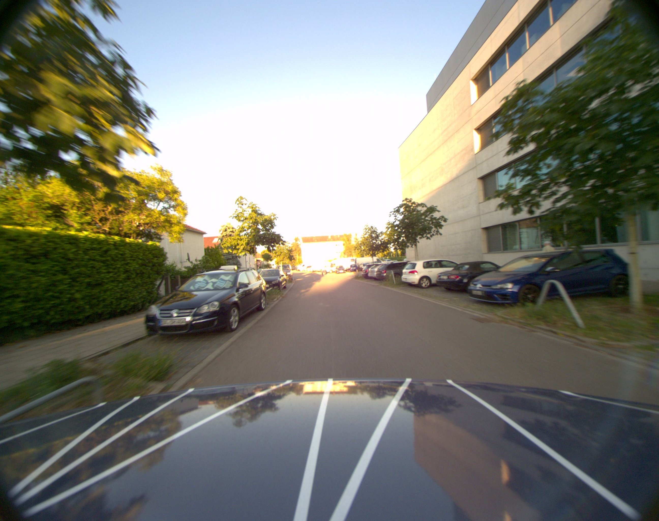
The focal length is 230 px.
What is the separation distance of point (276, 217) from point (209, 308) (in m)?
7.29

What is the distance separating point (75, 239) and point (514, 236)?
5634cm

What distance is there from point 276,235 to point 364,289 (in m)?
6.41

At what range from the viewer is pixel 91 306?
6383 millimetres

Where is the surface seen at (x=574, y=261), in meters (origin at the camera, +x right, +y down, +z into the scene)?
(5.81, -0.04, 5.50)

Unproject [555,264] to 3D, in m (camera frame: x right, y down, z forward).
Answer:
(6.37, 0.04, 6.57)

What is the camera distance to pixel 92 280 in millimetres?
6393

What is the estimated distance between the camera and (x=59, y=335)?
19.4ft

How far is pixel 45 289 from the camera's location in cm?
525

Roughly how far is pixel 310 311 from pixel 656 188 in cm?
801

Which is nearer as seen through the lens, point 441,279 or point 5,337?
point 5,337

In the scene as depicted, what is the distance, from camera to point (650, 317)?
4905 mm

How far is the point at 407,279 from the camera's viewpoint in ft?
40.4

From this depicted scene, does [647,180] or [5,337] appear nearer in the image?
[647,180]

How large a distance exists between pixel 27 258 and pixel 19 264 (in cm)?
21

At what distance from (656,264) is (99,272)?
17910 millimetres

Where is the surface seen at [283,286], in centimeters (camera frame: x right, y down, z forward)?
(-308, 155, 1509)

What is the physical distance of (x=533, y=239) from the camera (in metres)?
50.2

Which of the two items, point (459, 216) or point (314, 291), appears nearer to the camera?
point (314, 291)

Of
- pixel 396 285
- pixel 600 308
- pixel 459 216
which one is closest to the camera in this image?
pixel 600 308

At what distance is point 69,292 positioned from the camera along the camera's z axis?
583cm

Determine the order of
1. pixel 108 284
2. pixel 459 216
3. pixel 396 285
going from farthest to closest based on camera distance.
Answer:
pixel 459 216, pixel 396 285, pixel 108 284

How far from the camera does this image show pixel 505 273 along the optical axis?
24.6ft
